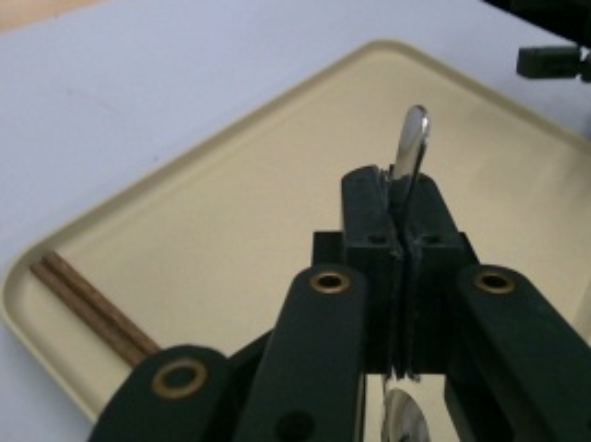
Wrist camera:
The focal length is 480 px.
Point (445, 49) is 0.000 metres above the work surface.
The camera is 0.240 metres above the work surface.
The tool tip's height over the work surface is 0.156 metres.
